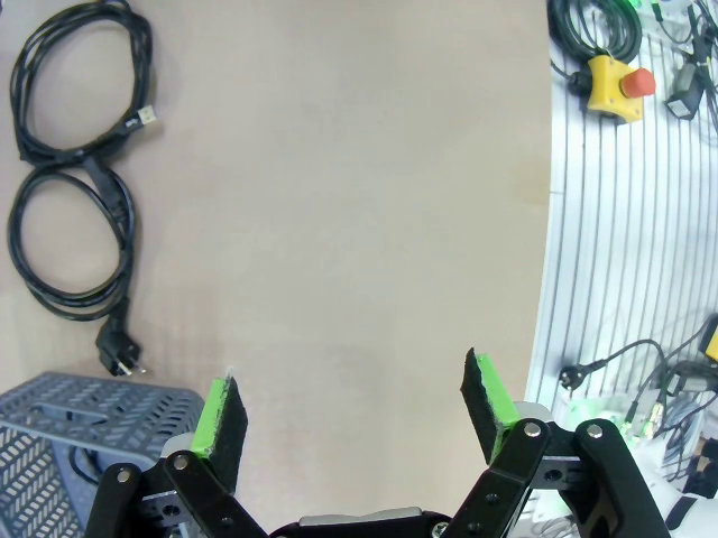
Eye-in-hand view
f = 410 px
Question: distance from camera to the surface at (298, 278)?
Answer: ~329 millimetres

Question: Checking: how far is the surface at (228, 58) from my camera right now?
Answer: ~296 millimetres

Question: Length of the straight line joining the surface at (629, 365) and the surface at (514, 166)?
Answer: ~421 millimetres

